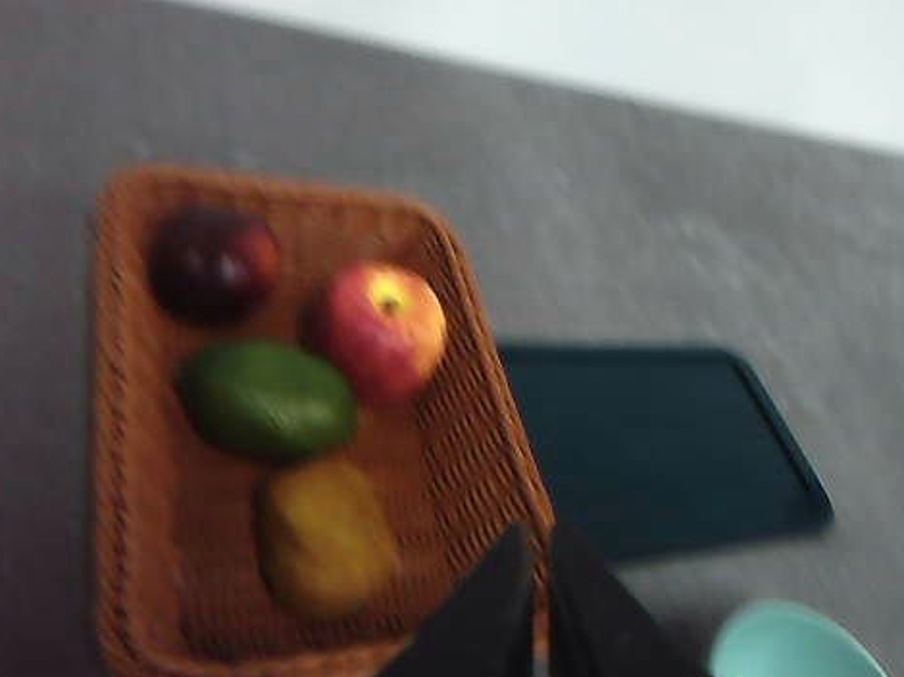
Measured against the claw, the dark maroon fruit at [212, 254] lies left.
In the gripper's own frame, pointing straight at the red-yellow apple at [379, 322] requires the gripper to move down.
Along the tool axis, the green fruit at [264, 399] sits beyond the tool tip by 10.3 inches.
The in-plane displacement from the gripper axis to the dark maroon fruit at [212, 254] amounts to 6.5 inches to the left and 1.7 inches down.
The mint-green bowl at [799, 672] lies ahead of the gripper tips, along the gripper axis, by 10.8 inches.
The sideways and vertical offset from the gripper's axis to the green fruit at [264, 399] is 5.1 inches to the left and 3.8 inches down.
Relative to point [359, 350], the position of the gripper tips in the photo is lower.
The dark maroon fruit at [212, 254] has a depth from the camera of 17.3 inches.
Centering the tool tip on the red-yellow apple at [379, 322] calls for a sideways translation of 3.3 inches to the left.
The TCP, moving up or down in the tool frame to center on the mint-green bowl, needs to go 10.4 inches down.
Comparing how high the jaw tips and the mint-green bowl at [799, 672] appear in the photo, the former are higher.
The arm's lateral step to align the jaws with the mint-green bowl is 5.4 inches to the right.
